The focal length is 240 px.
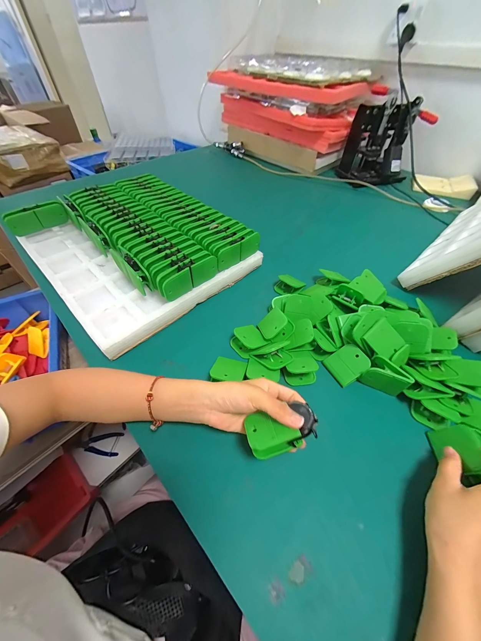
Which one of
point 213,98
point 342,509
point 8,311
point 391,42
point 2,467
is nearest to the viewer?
point 342,509

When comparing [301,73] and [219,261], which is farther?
[301,73]

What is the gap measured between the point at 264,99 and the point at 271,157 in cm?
16.6

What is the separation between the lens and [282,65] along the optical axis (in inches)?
30.65

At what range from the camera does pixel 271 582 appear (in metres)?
0.231

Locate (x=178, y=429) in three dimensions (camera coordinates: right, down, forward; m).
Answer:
(-0.080, 0.141, 0.313)

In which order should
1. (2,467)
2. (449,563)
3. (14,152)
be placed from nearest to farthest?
(449,563) → (2,467) → (14,152)

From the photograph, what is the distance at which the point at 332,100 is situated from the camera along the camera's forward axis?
723 millimetres

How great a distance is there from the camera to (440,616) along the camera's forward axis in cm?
19.2

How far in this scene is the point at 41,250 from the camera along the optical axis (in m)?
0.505

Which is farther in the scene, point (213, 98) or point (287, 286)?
point (213, 98)

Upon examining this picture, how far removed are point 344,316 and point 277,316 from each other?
0.105 m

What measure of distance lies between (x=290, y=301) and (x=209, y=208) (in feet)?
0.934

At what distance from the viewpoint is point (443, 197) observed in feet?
2.503

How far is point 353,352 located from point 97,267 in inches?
19.30

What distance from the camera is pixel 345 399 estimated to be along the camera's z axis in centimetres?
35.0

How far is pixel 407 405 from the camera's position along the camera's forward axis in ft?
1.117

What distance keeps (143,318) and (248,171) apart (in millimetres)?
804

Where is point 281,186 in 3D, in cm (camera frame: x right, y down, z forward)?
(14.7, -48.6, 87.2)

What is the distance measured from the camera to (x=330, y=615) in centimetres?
21.9

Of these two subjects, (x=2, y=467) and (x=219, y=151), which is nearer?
(x=2, y=467)

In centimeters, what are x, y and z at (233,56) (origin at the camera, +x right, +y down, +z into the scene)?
(-2.5, -93.4, 85.4)
